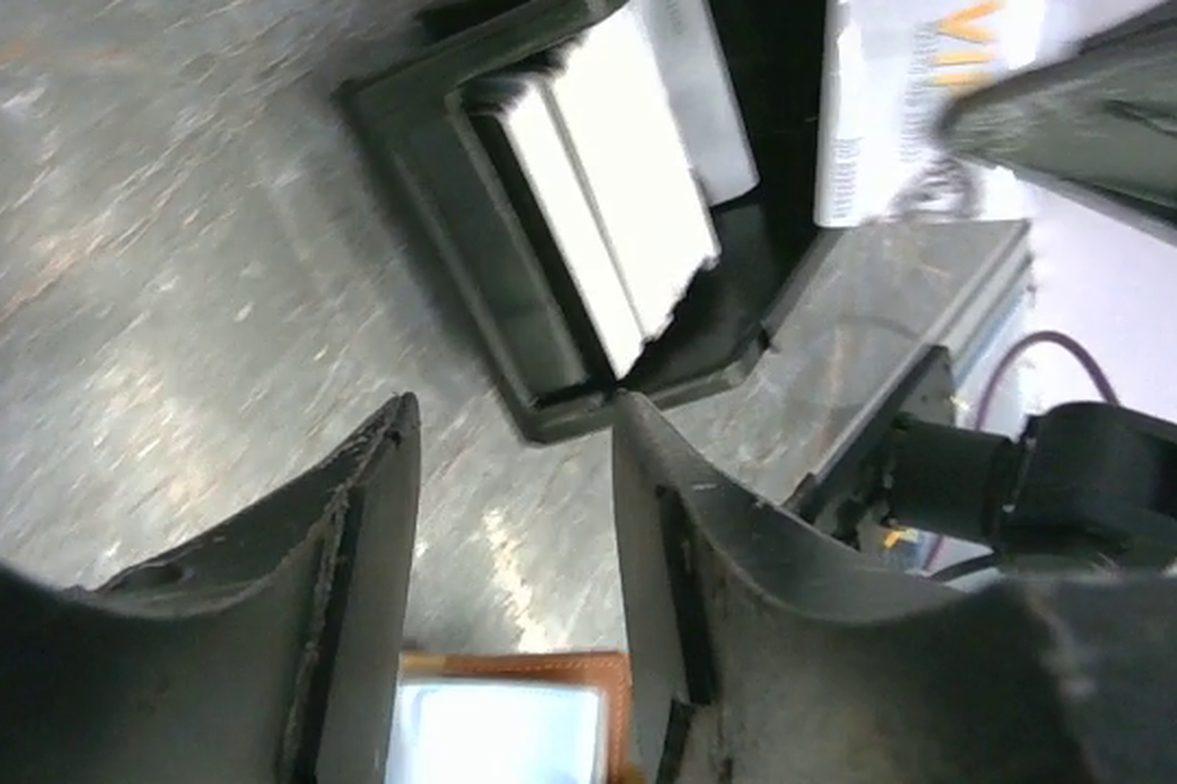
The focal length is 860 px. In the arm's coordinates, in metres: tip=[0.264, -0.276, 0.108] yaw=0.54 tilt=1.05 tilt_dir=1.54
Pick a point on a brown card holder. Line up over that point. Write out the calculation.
Brown card holder: pixel (502, 741)
Going straight down, the gripper lands at: (249, 368)
Gap right in the picture ≈ 0.066 m
Gap up in the picture ≈ -0.116 m
Picture right, in the arm's axes = (cos(yaw), sin(yaw)) = (cos(0.54), sin(0.54)) = (0.858, 0.514)
Picture up, in the arm's axes = (-sin(yaw), cos(yaw)) = (-0.514, 0.858)
Move = gap right × picture right + gap up × picture up = 0.066 × (0.858, 0.514) + (-0.116) × (-0.514, 0.858) = (0.116, -0.066) m
Goal = tip + move = (0.264, -0.276) + (0.116, -0.066) = (0.380, -0.342) m
Length of the move = √(0.116² + (-0.066)²) = 0.133 m
Lined up already (within 0.02 m)? 0.133 ≥ 0.02, so no
